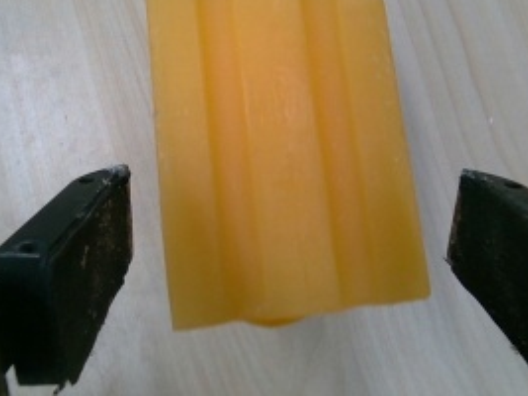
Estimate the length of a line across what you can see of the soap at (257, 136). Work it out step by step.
True span ≈ 7.0 cm
Edges: (156, 146), (402, 124)
Span in pixels = √((402 − 156)² + (146 − 124)²) = 247 px
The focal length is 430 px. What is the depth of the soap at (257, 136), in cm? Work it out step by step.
Depth = focal length × true span ÷ span in pixels = 430 × 7.0 ÷ 247 = 12.2 cm
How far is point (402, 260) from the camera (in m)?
0.117
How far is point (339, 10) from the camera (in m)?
0.125
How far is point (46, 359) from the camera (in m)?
0.067
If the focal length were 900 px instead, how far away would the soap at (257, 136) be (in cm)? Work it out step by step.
Depth = focal length × true span ÷ span in pixels = 900 × 7.0 ÷ 247 = 25.5 cm
